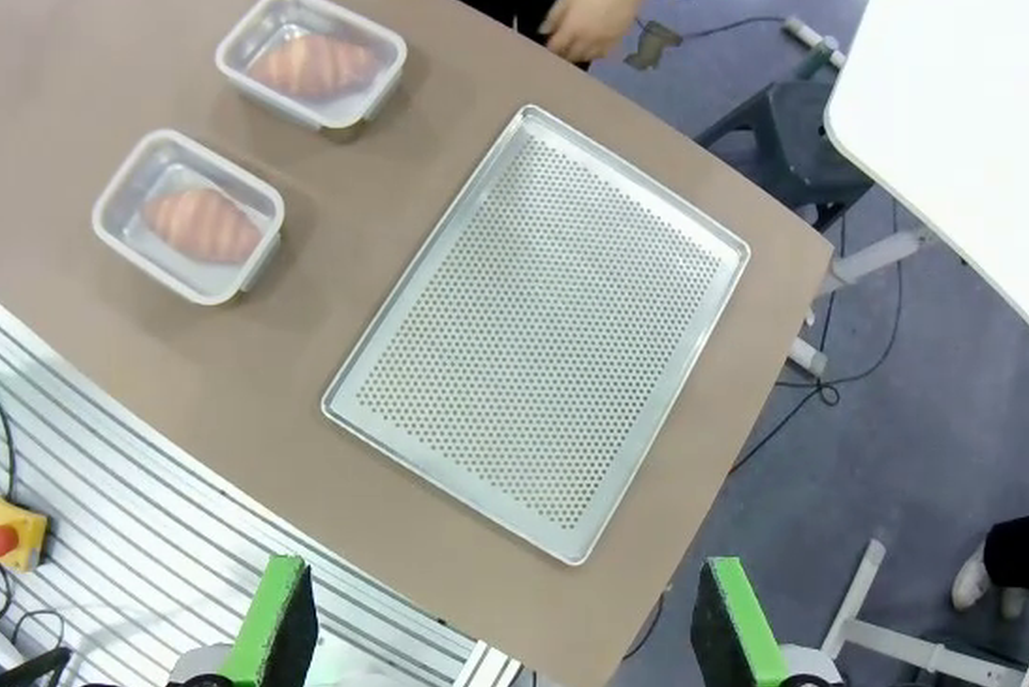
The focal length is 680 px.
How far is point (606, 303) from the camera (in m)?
0.71
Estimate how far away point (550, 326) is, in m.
0.70
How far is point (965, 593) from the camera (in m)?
1.64
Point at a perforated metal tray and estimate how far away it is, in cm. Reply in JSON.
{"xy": [540, 330], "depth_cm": 69.8}
